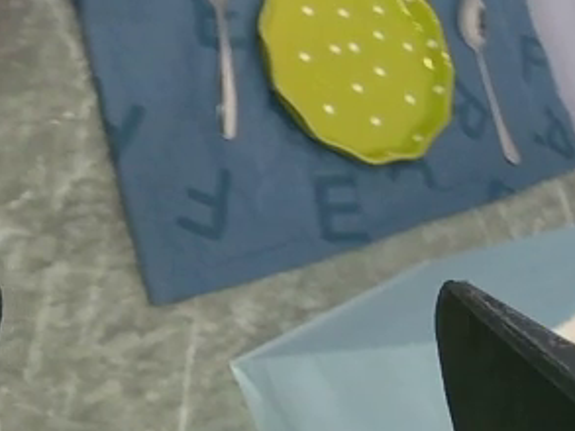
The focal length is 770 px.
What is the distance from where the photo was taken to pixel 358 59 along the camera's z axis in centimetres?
65.5

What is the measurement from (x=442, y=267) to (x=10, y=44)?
357 millimetres

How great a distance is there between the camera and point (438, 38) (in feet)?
2.29

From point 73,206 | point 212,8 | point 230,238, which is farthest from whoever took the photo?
point 212,8

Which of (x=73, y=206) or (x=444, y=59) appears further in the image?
(x=444, y=59)

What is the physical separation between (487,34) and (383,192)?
0.23m

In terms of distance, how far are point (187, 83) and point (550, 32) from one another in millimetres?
471

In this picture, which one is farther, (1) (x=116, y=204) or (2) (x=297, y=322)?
(2) (x=297, y=322)

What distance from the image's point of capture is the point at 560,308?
35.2cm

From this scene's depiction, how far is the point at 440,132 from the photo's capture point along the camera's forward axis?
0.69 m

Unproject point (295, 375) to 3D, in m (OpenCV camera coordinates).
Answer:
(0.004, 0.098, 0.475)

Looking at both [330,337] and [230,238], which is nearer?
[330,337]

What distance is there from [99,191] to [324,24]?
0.821 ft

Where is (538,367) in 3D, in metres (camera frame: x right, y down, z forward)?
(0.032, 0.020, 0.101)

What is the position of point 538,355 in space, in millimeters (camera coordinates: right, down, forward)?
(34, 19, 106)

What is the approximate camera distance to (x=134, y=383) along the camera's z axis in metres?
0.50

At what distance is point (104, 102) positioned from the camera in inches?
20.49

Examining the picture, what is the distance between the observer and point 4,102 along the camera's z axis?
49.3 cm

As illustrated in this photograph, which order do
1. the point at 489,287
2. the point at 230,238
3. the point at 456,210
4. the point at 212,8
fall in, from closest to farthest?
1. the point at 489,287
2. the point at 230,238
3. the point at 212,8
4. the point at 456,210

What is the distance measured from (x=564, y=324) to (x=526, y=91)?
1.621 feet

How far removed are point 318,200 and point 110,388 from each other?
0.22m

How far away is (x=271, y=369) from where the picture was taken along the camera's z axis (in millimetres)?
498

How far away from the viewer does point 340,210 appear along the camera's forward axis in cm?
61.5
